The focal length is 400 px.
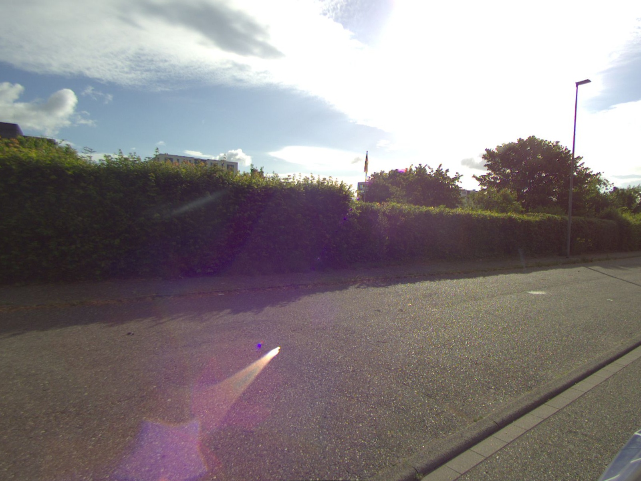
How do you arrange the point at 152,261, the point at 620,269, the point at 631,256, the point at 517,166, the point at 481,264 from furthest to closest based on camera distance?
1. the point at 517,166
2. the point at 631,256
3. the point at 620,269
4. the point at 481,264
5. the point at 152,261

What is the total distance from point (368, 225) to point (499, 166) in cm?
2974

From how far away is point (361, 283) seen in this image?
9.18 meters

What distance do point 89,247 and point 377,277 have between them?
6.25m

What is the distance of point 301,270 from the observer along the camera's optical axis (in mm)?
9930

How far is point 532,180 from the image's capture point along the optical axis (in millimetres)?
34722

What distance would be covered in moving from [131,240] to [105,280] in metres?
0.89

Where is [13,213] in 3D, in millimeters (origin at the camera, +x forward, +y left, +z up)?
(6756, 5151, 432)

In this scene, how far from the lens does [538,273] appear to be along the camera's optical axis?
12444 mm

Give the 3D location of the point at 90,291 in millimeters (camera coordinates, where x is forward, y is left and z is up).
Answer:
(6551, 3735, -795)

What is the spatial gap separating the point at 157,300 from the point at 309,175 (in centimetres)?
543

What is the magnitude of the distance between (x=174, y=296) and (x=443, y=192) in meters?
26.2

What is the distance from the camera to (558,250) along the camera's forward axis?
20502 mm

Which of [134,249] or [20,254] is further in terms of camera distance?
[134,249]

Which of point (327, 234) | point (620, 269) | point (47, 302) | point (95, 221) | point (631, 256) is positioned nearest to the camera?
point (47, 302)

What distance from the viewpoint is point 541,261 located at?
15.4 meters

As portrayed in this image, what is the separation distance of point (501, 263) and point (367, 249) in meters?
5.67

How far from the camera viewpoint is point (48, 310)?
552 centimetres

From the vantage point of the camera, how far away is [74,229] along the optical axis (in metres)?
7.40

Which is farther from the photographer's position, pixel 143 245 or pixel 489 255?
pixel 489 255

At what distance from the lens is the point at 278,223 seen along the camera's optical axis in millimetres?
9802

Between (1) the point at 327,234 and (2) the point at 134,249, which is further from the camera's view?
(1) the point at 327,234

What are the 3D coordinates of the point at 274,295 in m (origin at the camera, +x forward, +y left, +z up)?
(7.35, 0.85, -0.97)
